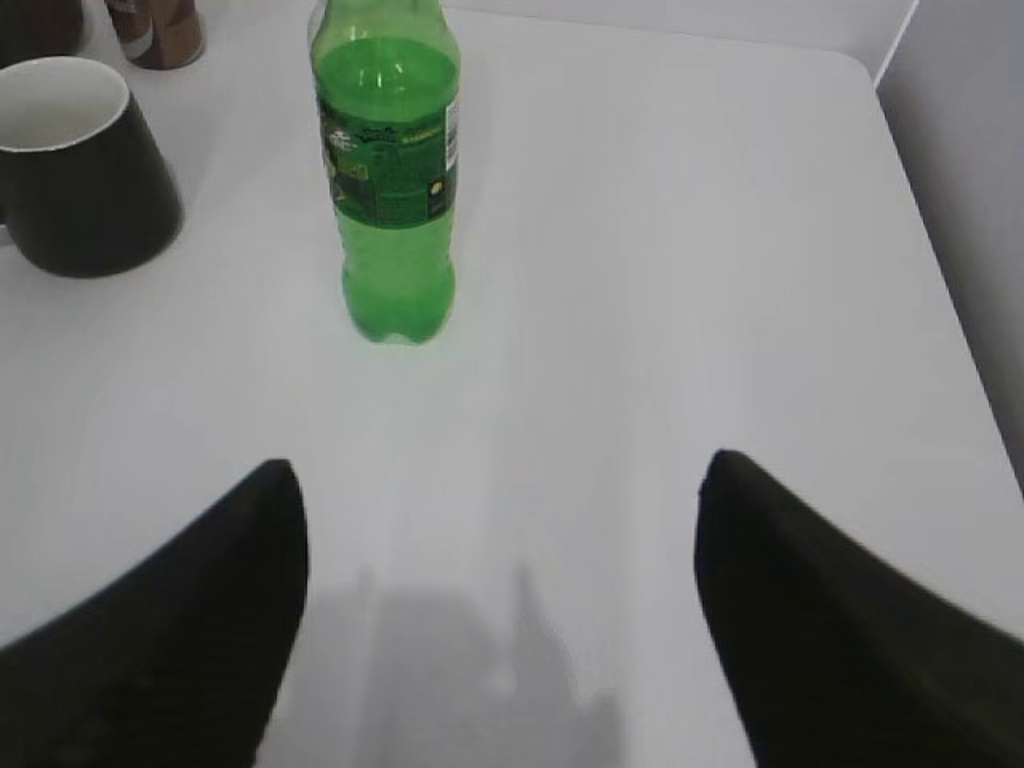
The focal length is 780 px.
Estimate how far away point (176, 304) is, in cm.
41.9
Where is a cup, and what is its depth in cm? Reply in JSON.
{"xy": [90, 204], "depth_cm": 39.0}
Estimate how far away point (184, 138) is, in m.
0.500
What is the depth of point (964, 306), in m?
0.501
